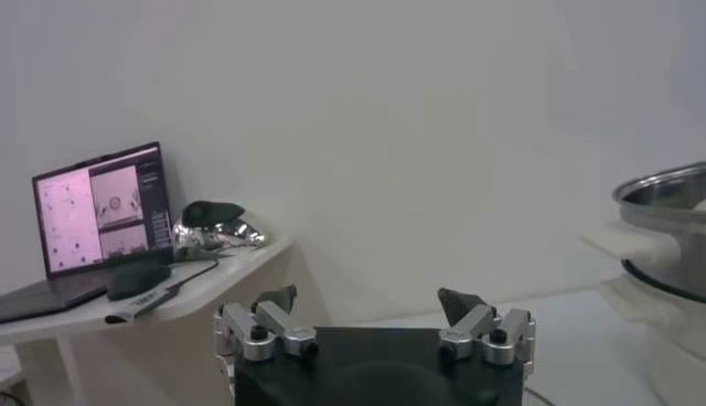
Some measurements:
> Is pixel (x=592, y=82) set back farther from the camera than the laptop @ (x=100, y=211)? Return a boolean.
false
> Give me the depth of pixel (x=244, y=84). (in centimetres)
about 76.4 centimetres
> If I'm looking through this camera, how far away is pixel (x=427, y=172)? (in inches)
about 27.3 inches
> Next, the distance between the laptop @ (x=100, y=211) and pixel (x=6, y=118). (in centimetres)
about 39.3 centimetres
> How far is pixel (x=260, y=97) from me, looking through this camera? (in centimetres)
about 75.8 centimetres
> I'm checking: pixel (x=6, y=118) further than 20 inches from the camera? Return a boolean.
true
